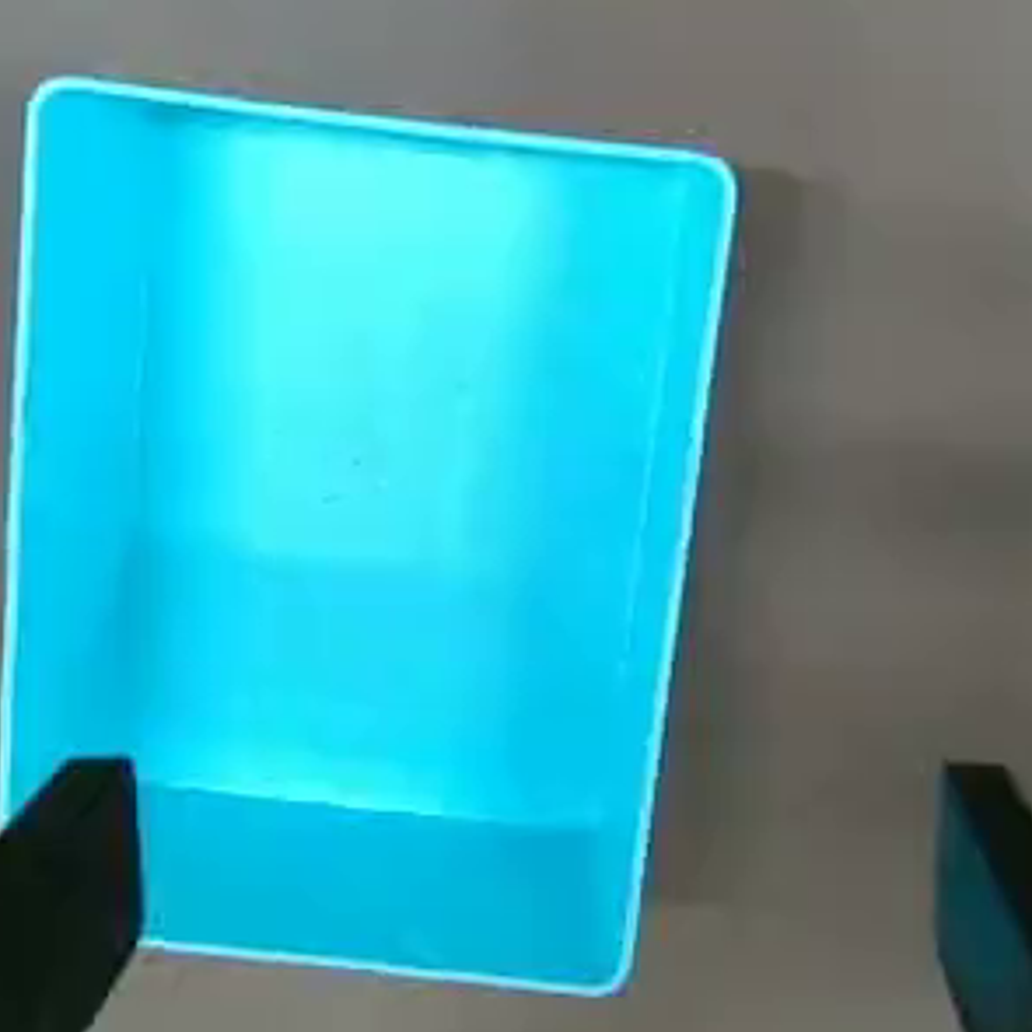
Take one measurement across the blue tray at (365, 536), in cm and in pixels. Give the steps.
Actual size ≈ 33.1 cm
Opposite edges: (290, 959), (387, 122)
Size in the image = √((387 - 290)² + (959 - 122)²) = 843 px
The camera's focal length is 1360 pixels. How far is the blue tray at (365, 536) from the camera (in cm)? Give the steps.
Distance = focal length · actual size / size in the image = 1360 · 33.1 / 843 = 53.4 cm
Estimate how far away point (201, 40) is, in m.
0.551
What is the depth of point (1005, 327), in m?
0.574
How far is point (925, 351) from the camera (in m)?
0.575
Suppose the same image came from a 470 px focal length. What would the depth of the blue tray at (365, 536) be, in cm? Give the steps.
Distance = focal length · actual size / size in the image = 470 · 33.1 / 843 = 18.5 cm
